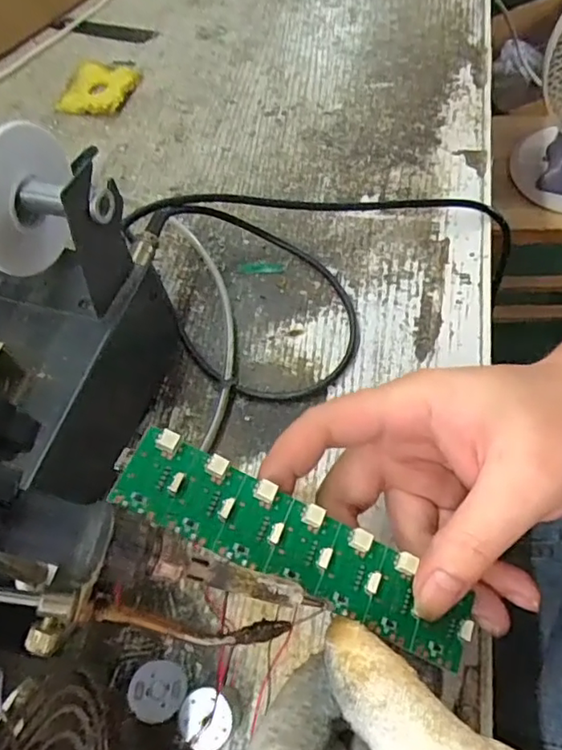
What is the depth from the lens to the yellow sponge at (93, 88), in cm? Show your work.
Opposite edges: (56, 110), (141, 74)
Real size across the view: about 7.6 cm
Apparent size = sqrt((141 - 56)^2 + (110 - 74)^2) = 92 px
Focal length: about 570 px
Distance = focal length * real size / apparent size = 570 * 7.6 / 92 = 47.1 cm
